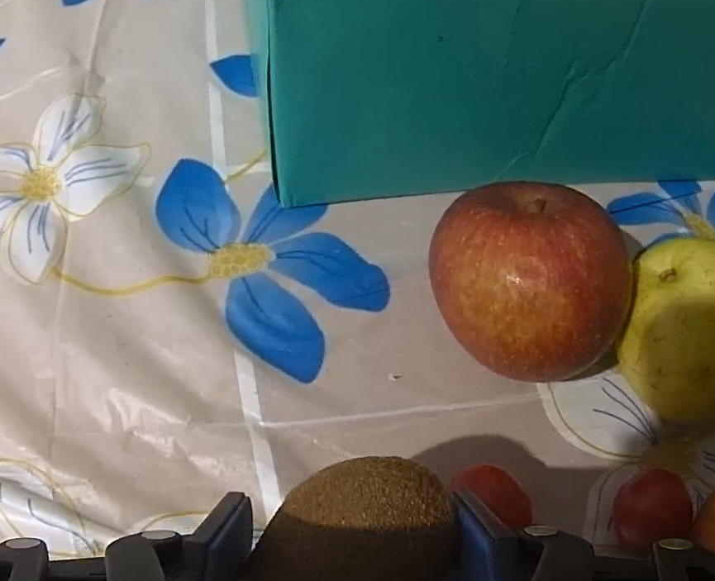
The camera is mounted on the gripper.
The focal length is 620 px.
In camera coordinates, the yellow-green pear located at 704,331 has a depth of 16.5 cm.
The distance from the camera to the teal box located at 510,83 is 20.5 cm.
For the red apple located at 531,282 versus the table located at 14,389, the deeper object is the table.
From the lens, point 564,451 is about 19.3 cm away.
